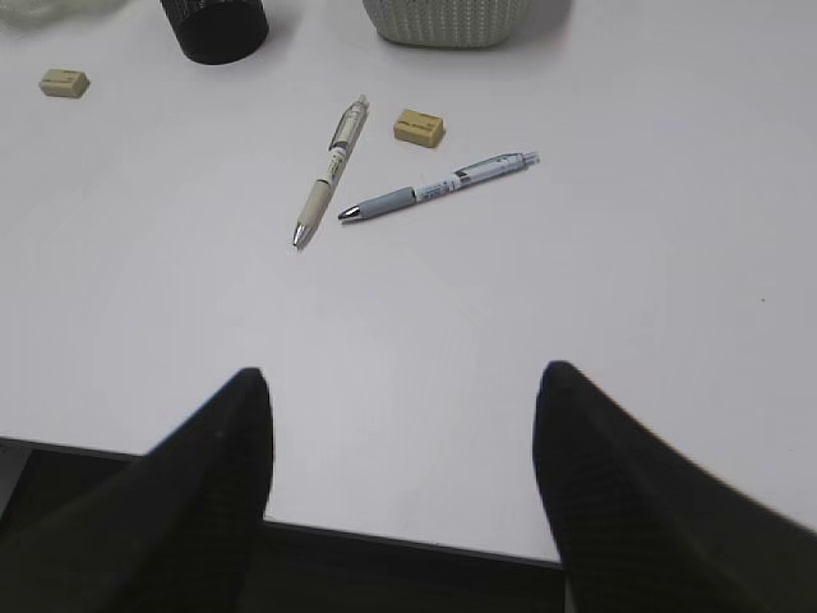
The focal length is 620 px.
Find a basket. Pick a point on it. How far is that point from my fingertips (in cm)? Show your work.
Where the fingertips would meet: at (404, 413), depth ≈ 12.1 cm
Basket: at (466, 24), depth ≈ 48.0 cm
Ahead = object depth − fingertip depth = 48.0 − 12.1 = 35.9 cm
Right of the fingertips ≈ 4.4 cm
Down from the fingertips ≈ -22.2 cm
Total distance = √(ahead² + right² + down²) = √(35.9² + 4.4² + (-22.2)²) = 42.4 cm
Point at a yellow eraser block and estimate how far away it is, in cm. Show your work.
Position in the image: (421, 128)
Edge pixels: (396, 122), (442, 134)
Size in the image = √((442 − 396)² + (134 − 122)²) = 48 px
Actual size ≈ 3.4 cm
Distance = focal length × actual size / size in the image = 620 × 3.4 / 48 = 43.9 cm
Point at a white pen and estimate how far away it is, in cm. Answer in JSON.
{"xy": [352, 120], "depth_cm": 46.5}
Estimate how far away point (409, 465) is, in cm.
32.7
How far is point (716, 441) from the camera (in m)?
0.320
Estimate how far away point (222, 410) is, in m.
0.099
